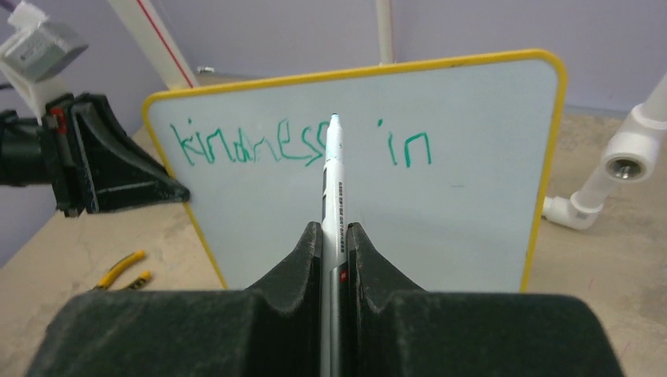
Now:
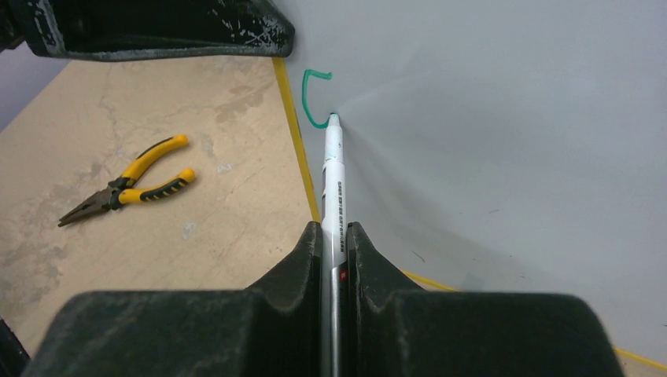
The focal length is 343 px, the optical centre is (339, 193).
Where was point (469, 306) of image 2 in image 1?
on the gripper
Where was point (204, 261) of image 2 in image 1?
hidden
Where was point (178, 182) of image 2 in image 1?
[139, 281]
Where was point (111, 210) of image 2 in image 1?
hidden
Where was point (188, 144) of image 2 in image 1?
[145, 256]
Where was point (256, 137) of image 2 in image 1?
[191, 244]
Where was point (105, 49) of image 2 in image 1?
[113, 208]
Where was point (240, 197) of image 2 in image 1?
[182, 283]
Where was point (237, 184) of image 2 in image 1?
[179, 275]
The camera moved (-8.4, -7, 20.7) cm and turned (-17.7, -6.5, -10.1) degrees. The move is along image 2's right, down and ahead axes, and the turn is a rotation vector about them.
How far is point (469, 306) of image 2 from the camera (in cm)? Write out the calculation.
In image 1: it moves with the camera, so can't triangulate
Depth ≈ 3.3 cm
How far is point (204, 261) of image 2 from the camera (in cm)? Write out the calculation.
In image 1: hidden, so can't triangulate
Depth ≈ 31.5 cm
